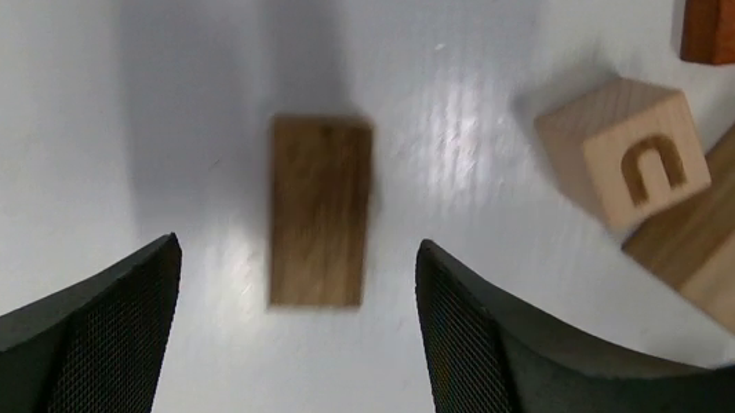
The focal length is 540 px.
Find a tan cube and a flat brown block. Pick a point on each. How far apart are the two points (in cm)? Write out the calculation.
Tan cube: pixel (622, 150), depth ≈ 14.1 cm
Flat brown block: pixel (319, 212), depth ≈ 15.9 cm
Gap across the image ≈ 8.2 cm
Depth gap = 15.9 − 14.1 = 1.8 cm
Straight-line distance = √(gap across the image² + depth gap²) = √(8.2² + 1.8²) = 8.4 cm
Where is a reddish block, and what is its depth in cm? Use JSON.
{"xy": [723, 6], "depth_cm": 14.6}
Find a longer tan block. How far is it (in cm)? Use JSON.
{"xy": [705, 245], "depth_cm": 15.6}
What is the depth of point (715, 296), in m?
0.16
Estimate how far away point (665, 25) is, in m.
0.16
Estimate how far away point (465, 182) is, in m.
0.17
